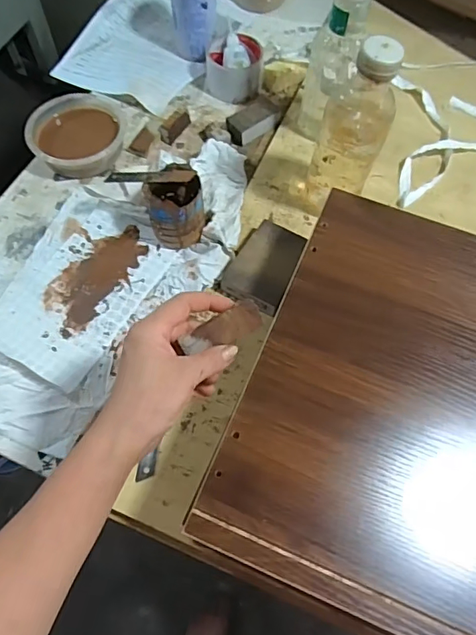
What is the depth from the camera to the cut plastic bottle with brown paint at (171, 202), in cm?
57.9
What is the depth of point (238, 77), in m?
0.689
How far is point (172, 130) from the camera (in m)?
0.678
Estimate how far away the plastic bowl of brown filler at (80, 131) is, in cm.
66.3
